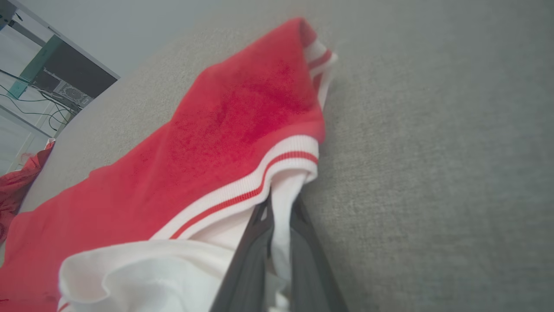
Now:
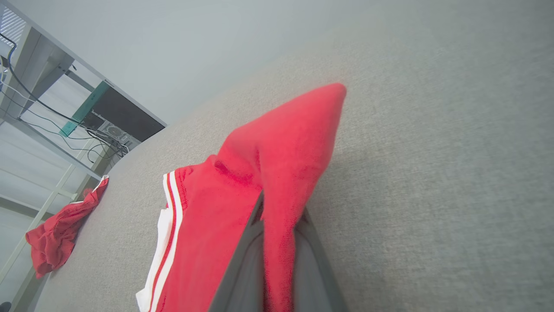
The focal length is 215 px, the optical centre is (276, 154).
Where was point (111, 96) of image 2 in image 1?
[65, 52]
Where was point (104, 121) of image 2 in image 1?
[60, 81]
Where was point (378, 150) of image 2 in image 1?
[352, 76]
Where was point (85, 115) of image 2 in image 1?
[35, 74]
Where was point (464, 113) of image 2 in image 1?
[475, 20]
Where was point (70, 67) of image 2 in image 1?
[13, 17]
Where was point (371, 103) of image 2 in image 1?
[347, 20]
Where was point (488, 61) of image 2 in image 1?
out of view
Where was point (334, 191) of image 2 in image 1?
hidden
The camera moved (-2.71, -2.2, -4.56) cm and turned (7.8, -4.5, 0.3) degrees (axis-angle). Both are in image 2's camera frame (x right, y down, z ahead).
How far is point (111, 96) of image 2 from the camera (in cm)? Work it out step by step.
In image 1: (65, 52)
Lens distortion: too large to triangulate
Depth by eye ≈ 115.8 cm
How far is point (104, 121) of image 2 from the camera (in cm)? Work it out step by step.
In image 1: (60, 81)
Lens distortion: too large to triangulate
Depth by eye ≈ 114.4 cm
